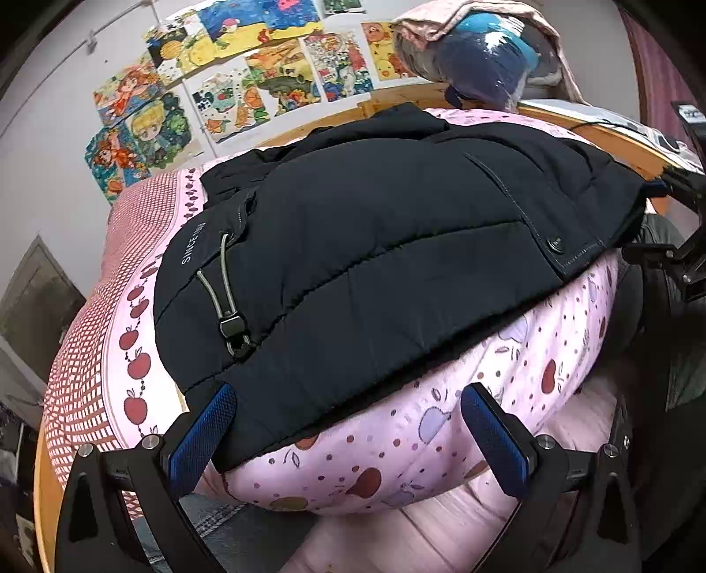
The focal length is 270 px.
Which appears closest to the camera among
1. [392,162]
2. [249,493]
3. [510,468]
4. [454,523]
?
[510,468]

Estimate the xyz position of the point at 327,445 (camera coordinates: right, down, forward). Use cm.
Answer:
(-0.9, 5.8, 10.3)

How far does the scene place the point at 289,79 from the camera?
86.4 cm

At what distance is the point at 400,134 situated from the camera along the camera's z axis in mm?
298

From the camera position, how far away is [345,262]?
0.362ft

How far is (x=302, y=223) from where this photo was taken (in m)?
0.12

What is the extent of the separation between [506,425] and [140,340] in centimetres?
19.2

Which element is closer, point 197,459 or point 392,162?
point 197,459

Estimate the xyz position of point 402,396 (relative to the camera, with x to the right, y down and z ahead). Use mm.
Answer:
(24, 40, 113)

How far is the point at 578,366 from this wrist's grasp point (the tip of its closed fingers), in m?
0.16

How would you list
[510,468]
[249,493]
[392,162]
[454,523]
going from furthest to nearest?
[454,523]
[392,162]
[249,493]
[510,468]

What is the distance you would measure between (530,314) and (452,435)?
0.255 feet

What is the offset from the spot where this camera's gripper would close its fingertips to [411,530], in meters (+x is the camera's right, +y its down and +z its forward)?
(0.060, 0.179, 0.058)

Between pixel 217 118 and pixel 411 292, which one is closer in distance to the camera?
pixel 411 292

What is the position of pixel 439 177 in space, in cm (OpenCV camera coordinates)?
(4.7, -6.7, 12.5)

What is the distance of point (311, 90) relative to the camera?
3.068ft

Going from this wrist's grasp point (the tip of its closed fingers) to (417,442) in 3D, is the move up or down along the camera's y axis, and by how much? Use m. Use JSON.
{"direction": "down", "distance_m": 0.026}

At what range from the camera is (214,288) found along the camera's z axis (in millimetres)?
122

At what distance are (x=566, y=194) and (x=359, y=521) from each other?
0.33 metres

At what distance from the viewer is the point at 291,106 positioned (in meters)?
0.95

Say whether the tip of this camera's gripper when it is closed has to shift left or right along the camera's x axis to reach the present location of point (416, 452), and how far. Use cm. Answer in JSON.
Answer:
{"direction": "right", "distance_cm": 3.1}

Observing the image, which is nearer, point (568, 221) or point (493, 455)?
point (493, 455)

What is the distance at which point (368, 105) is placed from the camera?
1.00 meters

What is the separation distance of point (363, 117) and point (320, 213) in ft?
4.15

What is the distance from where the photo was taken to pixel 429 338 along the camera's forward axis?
0.314ft

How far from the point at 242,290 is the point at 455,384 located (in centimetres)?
10.7

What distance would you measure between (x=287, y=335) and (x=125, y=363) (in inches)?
4.57
